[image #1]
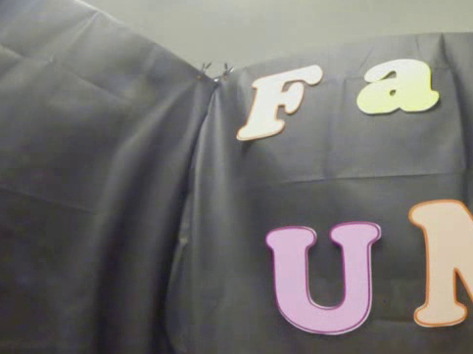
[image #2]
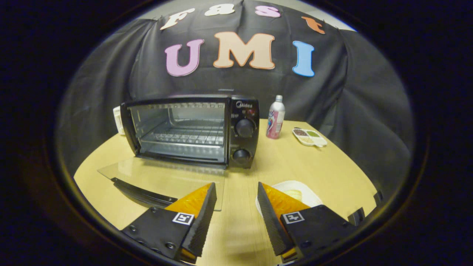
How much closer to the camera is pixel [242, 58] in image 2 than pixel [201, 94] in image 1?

27.3in

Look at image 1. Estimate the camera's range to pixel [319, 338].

25.3in

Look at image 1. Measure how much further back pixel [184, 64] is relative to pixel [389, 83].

15.8in

